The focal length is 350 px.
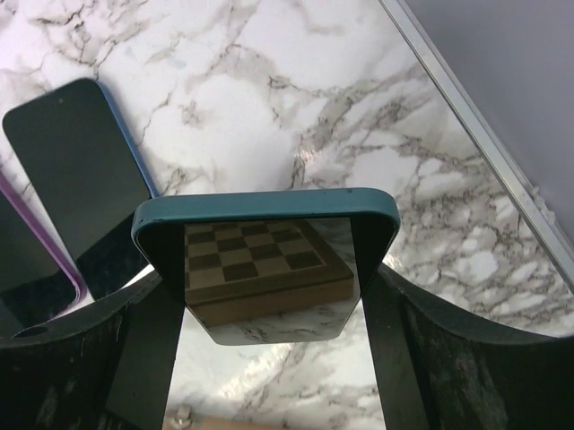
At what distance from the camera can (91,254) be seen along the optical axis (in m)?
0.234

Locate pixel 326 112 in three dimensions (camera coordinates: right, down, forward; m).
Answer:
(0.025, -0.070, 0.235)

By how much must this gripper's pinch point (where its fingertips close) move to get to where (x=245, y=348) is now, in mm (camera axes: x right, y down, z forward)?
(-26, 75, 104)

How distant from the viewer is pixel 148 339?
0.350 feet

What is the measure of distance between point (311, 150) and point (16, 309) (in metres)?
0.228

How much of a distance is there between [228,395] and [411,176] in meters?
0.205

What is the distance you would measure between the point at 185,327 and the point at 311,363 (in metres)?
0.095

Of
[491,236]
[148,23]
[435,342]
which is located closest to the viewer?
[435,342]

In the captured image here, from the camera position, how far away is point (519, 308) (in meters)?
0.256

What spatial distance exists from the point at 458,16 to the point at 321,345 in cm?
23.9

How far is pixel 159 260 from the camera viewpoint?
0.339 ft

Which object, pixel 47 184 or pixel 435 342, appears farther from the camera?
pixel 47 184

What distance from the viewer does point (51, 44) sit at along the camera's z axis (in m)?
0.225

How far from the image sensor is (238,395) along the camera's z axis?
0.842 ft

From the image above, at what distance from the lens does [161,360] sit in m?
0.117

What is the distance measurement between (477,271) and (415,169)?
0.287 feet

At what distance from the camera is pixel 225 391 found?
0.256m

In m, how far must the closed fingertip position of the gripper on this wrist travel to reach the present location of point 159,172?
0.129

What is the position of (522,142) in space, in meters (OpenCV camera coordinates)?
(0.160, -0.051, 0.239)

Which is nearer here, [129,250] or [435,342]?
[435,342]

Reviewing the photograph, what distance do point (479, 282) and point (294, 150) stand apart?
0.163 meters

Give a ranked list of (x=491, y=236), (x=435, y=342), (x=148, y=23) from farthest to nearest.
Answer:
(x=491, y=236) → (x=148, y=23) → (x=435, y=342)

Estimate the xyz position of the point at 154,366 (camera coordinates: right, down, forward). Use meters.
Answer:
(-0.043, 0.048, 0.111)

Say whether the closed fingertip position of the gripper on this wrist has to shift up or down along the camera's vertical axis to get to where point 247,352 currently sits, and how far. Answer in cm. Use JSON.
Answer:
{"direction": "down", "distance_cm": 7.8}

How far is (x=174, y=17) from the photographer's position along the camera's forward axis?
22.5cm

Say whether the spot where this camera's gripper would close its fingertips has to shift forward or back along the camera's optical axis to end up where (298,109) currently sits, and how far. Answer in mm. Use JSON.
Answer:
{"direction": "forward", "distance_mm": 86}
